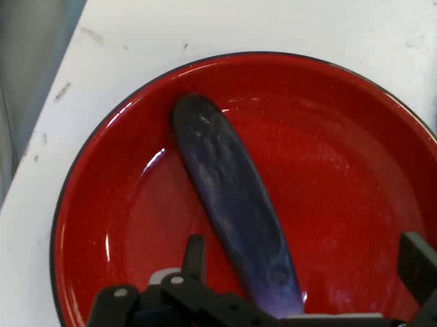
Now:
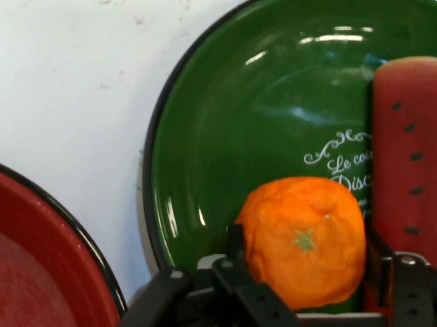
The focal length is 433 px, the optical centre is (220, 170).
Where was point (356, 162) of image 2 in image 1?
out of view
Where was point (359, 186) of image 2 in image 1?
out of view
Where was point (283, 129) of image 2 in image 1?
out of view
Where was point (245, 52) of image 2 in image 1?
out of view
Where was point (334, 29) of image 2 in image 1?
out of view
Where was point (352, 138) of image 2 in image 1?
out of view
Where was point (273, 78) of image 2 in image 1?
out of view
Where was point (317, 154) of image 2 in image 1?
out of view
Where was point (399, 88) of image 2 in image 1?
out of view
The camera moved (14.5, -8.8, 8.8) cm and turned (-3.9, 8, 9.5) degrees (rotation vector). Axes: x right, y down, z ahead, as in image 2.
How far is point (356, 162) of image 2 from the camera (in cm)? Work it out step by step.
Match in image 1: out of view, so can't triangulate
Depth by eye ≈ 24.1 cm
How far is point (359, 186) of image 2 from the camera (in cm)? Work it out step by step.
Match in image 1: out of view, so can't triangulate
Depth by eye ≈ 23.7 cm
